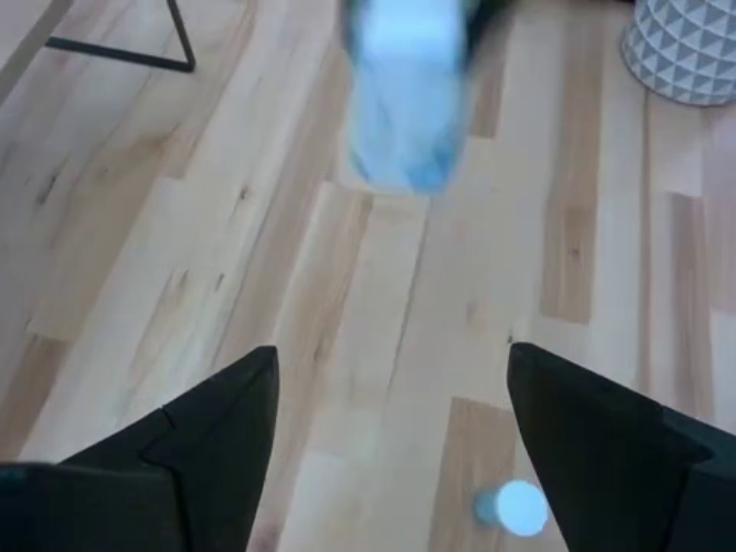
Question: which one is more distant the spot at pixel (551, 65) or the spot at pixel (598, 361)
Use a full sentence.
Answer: Of the spot at pixel (551, 65) and the spot at pixel (598, 361), the more remote from the camera is the spot at pixel (551, 65).

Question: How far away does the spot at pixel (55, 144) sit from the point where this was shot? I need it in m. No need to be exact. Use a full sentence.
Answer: The spot at pixel (55, 144) is at a depth of 0.41 m.

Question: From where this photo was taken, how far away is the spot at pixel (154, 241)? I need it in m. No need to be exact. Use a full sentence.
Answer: Along the camera's viewing axis, the spot at pixel (154, 241) is 0.38 m out.

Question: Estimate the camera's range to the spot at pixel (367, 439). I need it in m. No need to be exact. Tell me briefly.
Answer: The spot at pixel (367, 439) sits 0.33 m from the camera.

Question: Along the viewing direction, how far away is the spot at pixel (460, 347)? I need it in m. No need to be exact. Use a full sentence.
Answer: The camera is separated from the spot at pixel (460, 347) by 0.36 m.

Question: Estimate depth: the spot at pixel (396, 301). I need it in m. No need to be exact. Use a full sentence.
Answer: In this image, the depth of the spot at pixel (396, 301) is roughly 0.37 m.

